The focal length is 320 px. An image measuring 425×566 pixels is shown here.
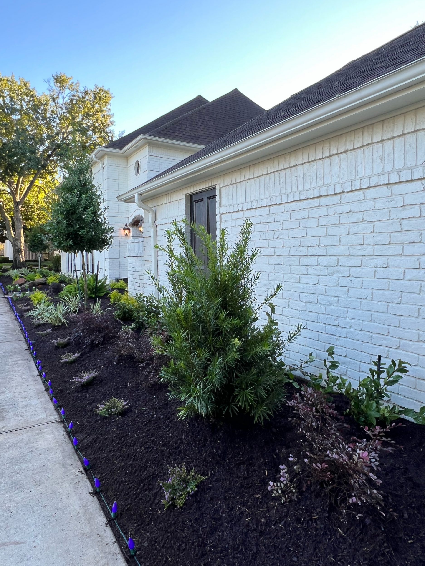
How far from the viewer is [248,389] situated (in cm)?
218

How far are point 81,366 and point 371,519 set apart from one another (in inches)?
141

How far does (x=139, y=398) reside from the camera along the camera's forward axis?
10.6 feet

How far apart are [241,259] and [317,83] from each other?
3882mm

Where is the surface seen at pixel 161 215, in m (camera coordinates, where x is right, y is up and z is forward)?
(-1.09, 1.45, 6.87)

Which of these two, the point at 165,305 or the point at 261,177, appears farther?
the point at 261,177

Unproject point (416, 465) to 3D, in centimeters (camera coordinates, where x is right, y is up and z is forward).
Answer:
(129, -116, 205)

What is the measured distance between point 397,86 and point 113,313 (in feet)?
17.7

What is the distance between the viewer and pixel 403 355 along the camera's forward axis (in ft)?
8.96

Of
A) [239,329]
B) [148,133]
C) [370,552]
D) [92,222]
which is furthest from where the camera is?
[148,133]

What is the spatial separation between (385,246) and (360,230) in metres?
0.28

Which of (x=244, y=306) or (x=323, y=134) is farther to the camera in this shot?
(x=323, y=134)

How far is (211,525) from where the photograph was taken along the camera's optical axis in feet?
5.89

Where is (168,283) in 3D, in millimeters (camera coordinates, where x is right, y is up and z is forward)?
(-869, -7, 6397)

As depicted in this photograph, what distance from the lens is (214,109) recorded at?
11.2 m

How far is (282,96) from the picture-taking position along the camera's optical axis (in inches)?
389

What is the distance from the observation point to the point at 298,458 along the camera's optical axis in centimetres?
212

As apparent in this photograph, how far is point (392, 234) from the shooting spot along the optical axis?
2.78 m

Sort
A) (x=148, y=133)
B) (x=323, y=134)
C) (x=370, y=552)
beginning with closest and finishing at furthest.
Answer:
(x=370, y=552) → (x=323, y=134) → (x=148, y=133)

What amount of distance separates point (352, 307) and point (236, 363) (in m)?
1.49

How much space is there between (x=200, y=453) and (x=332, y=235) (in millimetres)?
2367

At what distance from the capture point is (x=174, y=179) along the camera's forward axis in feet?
18.3
